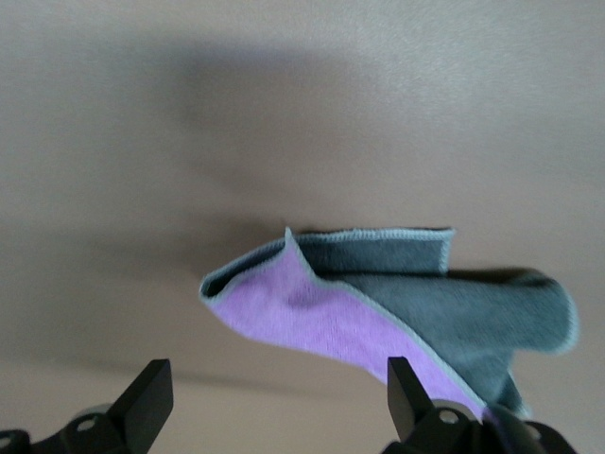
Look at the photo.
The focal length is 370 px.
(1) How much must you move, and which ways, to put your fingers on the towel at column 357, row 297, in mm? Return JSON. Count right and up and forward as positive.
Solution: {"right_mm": 42, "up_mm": 14, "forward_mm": 51}
